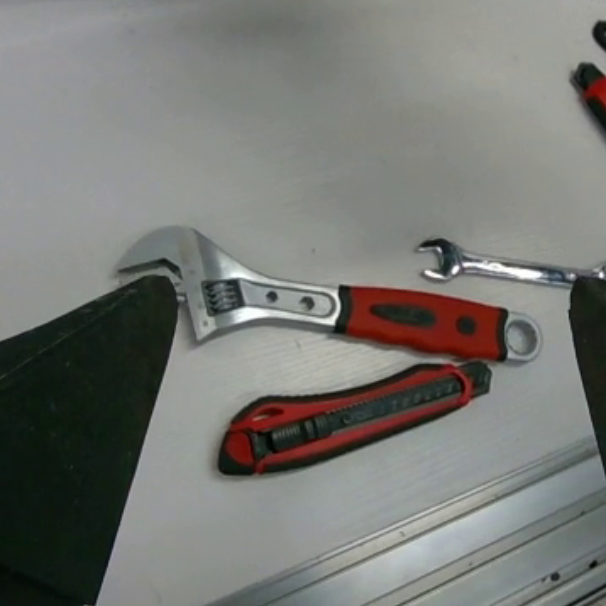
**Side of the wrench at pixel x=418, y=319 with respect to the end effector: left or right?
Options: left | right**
right

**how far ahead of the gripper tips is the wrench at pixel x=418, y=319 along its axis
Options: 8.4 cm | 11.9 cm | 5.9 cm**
11.9 cm

